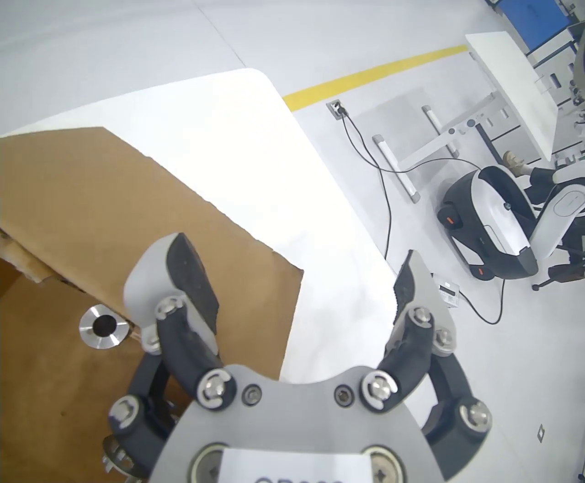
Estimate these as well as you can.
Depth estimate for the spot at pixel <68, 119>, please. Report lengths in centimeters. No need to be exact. 23 cm
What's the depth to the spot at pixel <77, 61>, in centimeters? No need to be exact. 76 cm
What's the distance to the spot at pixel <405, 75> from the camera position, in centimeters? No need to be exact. 167 cm
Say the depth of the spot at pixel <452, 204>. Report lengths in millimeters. 1365 mm
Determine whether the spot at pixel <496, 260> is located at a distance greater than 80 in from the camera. No
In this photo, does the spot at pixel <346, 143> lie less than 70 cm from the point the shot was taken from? No
